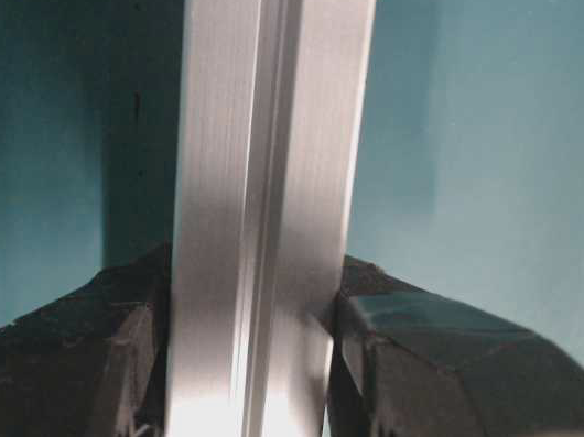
| the point at (125, 82) or the rail @ (265, 187) farther away | point at (125, 82) |
| the rail @ (265, 187) to the point at (118, 153) dist (inches) | 1.8 |
| the point at (269, 241) camera depth (inches) | 4.7 |
| the point at (316, 195) camera range (inches) | 4.6 |
| the point at (521, 189) observed depth (inches) | 6.4 |
| estimated depth of the point at (85, 179) (inches) | 6.0 |
| viewer distance to the point at (118, 153) (inches) | 6.0 |
| measured depth of the point at (474, 207) (inches) | 6.4 |
